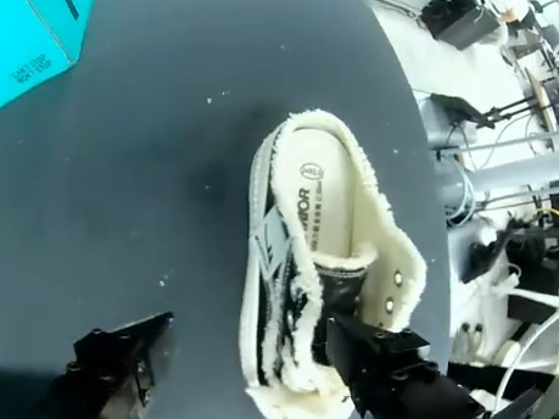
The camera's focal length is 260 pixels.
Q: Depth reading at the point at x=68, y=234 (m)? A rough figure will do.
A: 0.16
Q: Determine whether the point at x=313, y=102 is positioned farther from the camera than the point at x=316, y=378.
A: yes
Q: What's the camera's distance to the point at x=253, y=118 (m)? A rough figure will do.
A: 0.22
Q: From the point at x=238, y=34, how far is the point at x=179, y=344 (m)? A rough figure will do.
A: 0.30
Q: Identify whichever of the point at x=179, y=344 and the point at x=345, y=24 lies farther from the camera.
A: point at x=345, y=24
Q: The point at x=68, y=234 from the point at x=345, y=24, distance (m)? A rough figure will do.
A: 0.39
